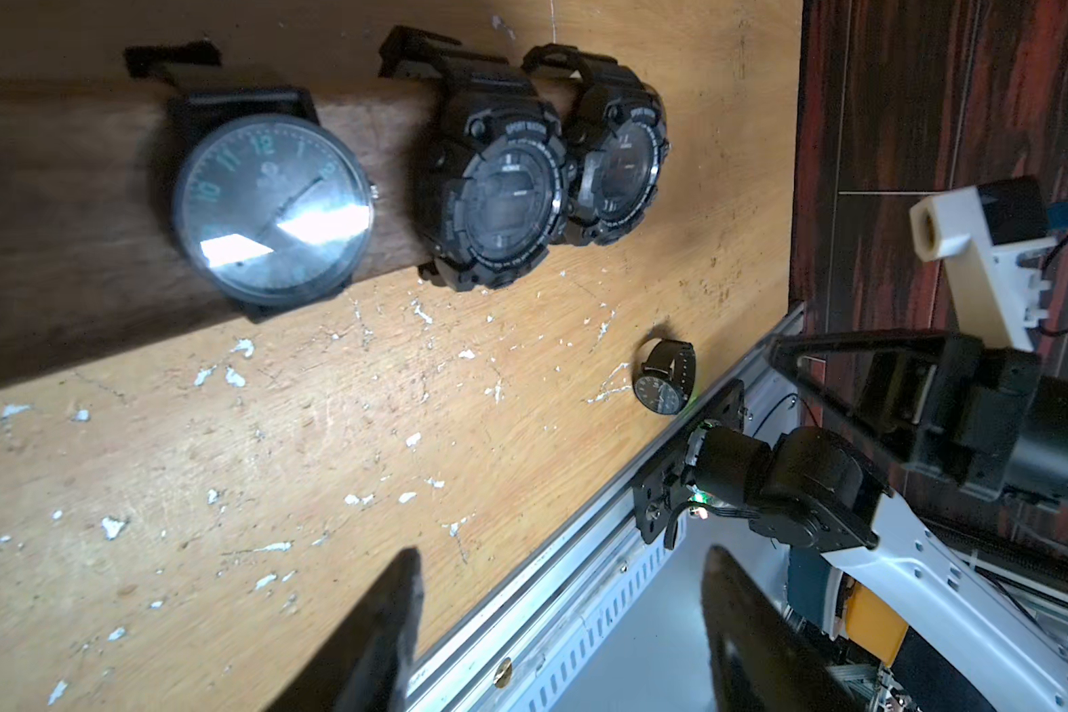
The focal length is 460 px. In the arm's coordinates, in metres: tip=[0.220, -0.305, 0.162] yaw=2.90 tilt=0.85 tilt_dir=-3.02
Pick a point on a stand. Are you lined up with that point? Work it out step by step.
Stand: at (27, 194)
Spot straight below the gripper: (297, 387)
Offset right in the image ~ -0.064 m
Offset up in the image ~ 0.072 m
Image right, in the arm's axes = (cos(yaw), sin(yaw)) = (cos(2.90), sin(2.90)) = (-0.971, 0.239)
Image up, in the arm's axes = (-sin(yaw), cos(yaw)) = (-0.239, -0.971)
Move = offset right * image right + offset up * image up = -0.064 * (-0.971, 0.239) + 0.072 * (-0.239, -0.971) = (0.045, -0.085) m
New position = tip + move = (0.220, -0.305) + (0.045, -0.085) = (0.265, -0.390) m
Length of the move = sqrt(0.045**2 + (-0.085)**2) = 0.096 m
Lined up (within 0.02 m)? 0.096 >= 0.02, so no
